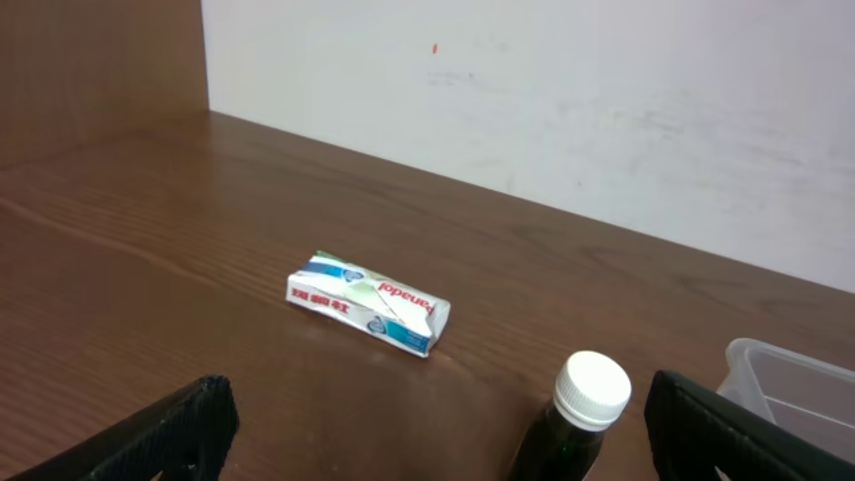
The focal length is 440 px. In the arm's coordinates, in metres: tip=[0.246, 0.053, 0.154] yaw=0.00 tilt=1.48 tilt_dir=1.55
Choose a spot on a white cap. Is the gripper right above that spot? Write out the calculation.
White cap: at (592, 385)
Where the gripper would land: below the image
Error right in the image ≈ 0.081 m
Error up in the image ≈ 0.062 m
Image right, in the arm's axes = (cos(yaw), sin(yaw)) = (cos(0.00), sin(0.00)) = (1.000, 0.000)
Image up, in the arm's axes = (-sin(yaw), cos(yaw)) = (0.000, 1.000)
Move = error right * image right + error up * image up = 0.081 * (1.000, 0.000) + 0.062 * (0.000, 1.000) = (0.081, 0.062) m
New position = tip + move = (0.246, 0.053) + (0.081, 0.062) = (0.327, 0.115) m
Length of the move = sqrt(0.081^2 + 0.062^2) = 0.102 m
Lined up (within 0.02 m)? 0.102 >= 0.02, so no
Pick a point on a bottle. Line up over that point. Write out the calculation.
Bottle: at (563, 441)
Where the gripper would land: below the image
Error right in the image ≈ 0.077 m
Error up in the image ≈ 0.054 m
Image right, in the arm's axes = (cos(yaw), sin(yaw)) = (cos(0.00), sin(0.00)) = (1.000, 0.000)
Image up, in the arm's axes = (-sin(yaw), cos(yaw)) = (0.000, 1.000)
Move = error right * image right + error up * image up = 0.077 * (1.000, 0.000) + 0.054 * (0.000, 1.000) = (0.077, 0.054) m
New position = tip + move = (0.246, 0.053) + (0.077, 0.054) = (0.323, 0.107) m
Length of the move = sqrt(0.077^2 + 0.054^2) = 0.094 m
Lined up to begin with (within 0.02 m)? 0.094 >= 0.02, so no
